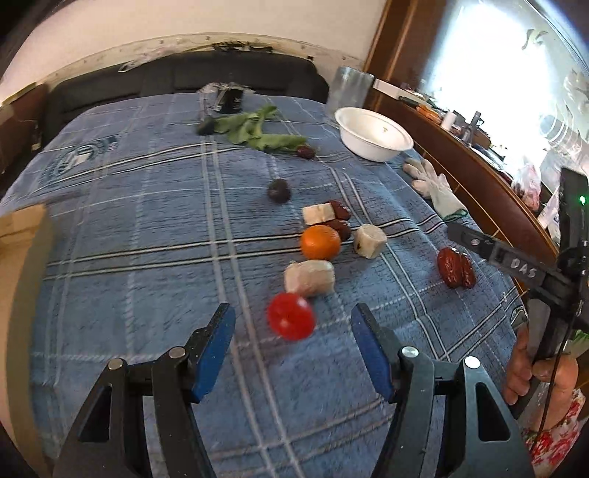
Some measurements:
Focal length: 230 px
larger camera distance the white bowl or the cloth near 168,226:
The white bowl.
